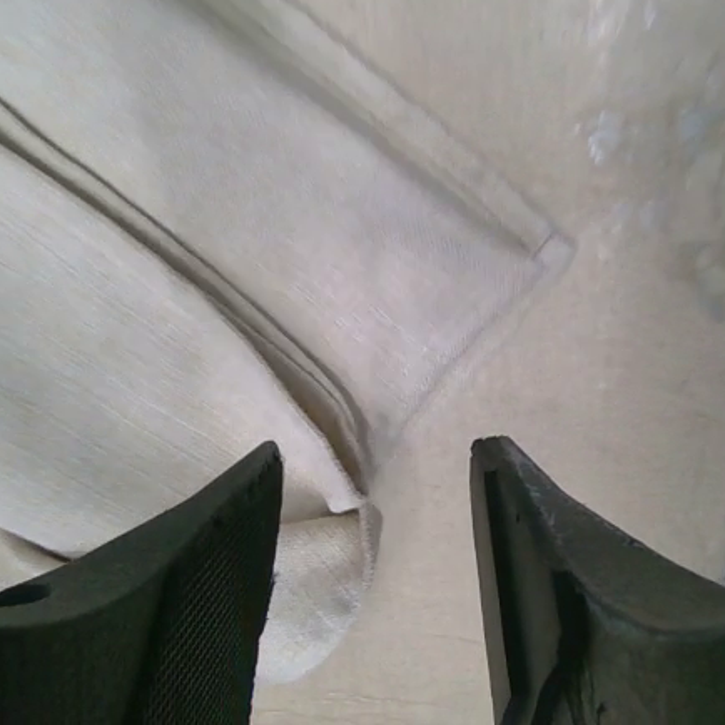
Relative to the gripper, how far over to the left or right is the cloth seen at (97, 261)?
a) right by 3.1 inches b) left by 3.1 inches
b)
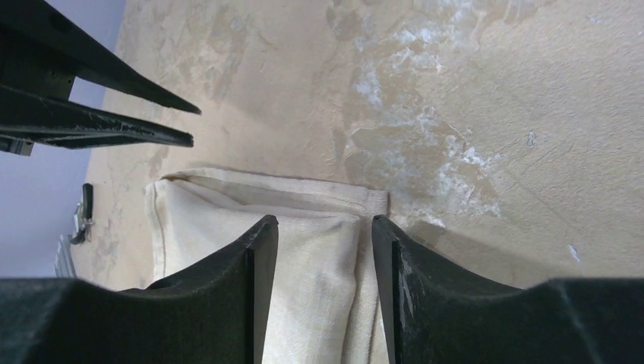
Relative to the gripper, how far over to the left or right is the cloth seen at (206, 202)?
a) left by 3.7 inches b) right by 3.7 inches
a)
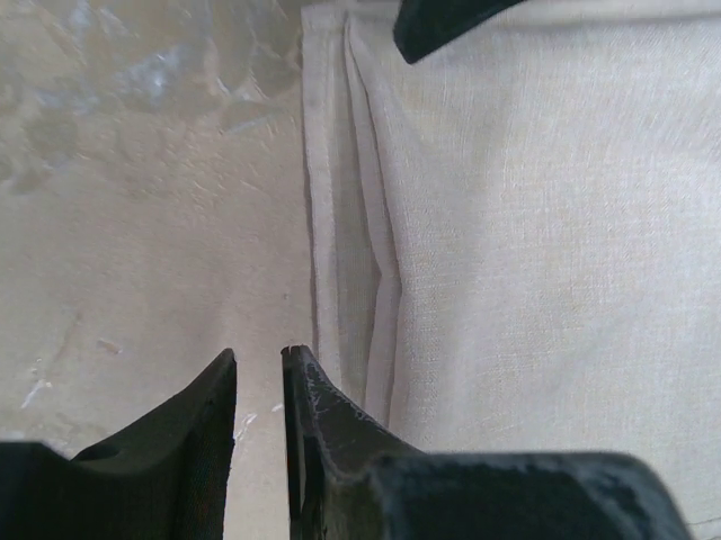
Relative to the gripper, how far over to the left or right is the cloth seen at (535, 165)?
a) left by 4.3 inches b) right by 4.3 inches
b)
